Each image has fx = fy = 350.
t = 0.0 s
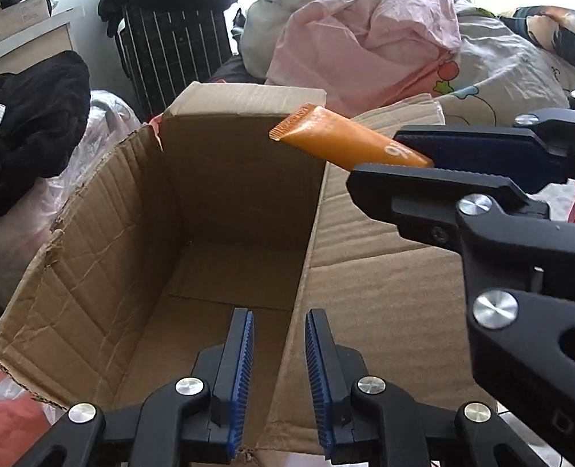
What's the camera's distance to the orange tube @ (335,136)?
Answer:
The camera is 11.1 centimetres from the orange tube @ (335,136).
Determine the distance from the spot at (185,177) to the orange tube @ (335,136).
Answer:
24.6 centimetres or so.
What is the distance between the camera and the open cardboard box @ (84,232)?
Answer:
Looks like 22.6 centimetres.
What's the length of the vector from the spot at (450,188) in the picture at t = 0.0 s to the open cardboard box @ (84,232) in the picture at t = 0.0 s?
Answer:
About 23.9 centimetres.
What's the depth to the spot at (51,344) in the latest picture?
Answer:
It's roughly 18.8 centimetres from the lens.
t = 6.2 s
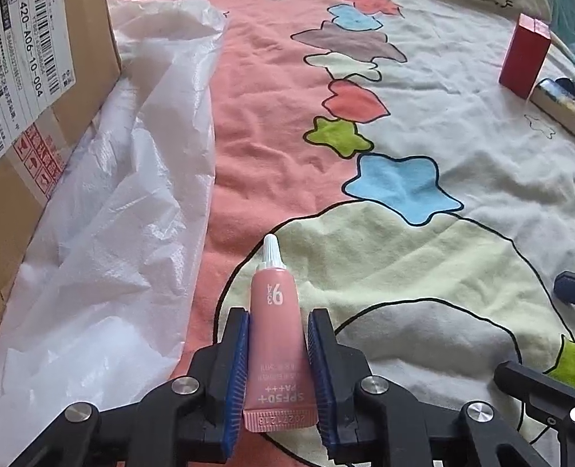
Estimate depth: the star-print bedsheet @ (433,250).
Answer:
That's 16.6 centimetres.
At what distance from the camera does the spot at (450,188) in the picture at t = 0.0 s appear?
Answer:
Looks like 7.6 centimetres.
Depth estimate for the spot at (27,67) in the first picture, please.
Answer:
Depth: 42.3 centimetres.
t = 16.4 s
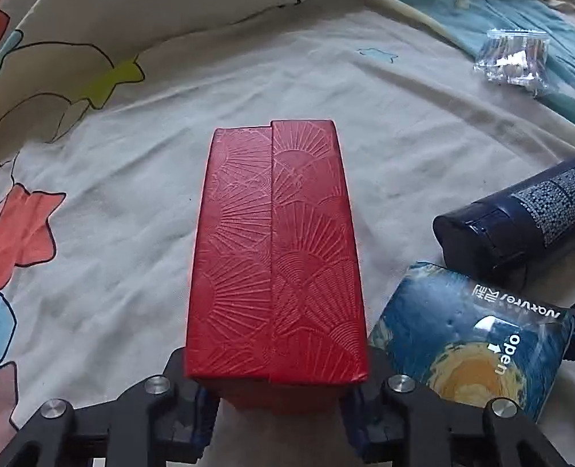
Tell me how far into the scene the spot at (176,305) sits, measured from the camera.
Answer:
Roughly 13.6 centimetres.
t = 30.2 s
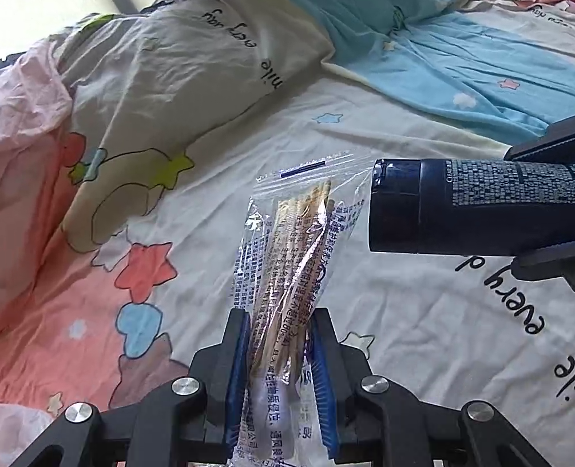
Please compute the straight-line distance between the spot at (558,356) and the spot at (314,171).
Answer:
Approximately 22.4 centimetres.
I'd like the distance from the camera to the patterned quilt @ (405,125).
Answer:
It's 35.6 centimetres away.
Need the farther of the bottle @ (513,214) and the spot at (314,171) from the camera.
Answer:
The spot at (314,171) sits farther back.
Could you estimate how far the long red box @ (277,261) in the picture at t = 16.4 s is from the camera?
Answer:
About 7.0 centimetres.
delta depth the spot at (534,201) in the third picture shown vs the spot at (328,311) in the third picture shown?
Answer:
The gap is 5.1 centimetres.
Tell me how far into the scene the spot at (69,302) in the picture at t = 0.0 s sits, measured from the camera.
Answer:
Around 21.2 centimetres.
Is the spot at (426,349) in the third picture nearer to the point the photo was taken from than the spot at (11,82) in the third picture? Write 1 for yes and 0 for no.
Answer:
1
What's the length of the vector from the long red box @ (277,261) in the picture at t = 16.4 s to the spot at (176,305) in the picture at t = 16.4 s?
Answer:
Somewhere around 8.2 centimetres.
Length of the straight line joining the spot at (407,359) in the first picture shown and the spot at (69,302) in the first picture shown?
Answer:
The distance is about 22.0 centimetres.
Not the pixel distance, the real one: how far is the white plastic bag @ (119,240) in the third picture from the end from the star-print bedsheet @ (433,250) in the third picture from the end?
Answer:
Looks like 14.8 centimetres.
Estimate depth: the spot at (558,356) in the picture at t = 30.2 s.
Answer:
It's roughly 18.8 centimetres from the lens.
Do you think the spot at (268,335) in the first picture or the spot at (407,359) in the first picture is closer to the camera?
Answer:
The spot at (407,359) in the first picture is closer.
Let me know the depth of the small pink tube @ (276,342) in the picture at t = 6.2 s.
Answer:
It's 11.2 centimetres away.
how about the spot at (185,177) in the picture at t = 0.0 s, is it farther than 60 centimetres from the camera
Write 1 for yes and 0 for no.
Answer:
0
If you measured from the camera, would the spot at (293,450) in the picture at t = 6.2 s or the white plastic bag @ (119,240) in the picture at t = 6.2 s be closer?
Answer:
The spot at (293,450) in the picture at t = 6.2 s is closer to the camera.
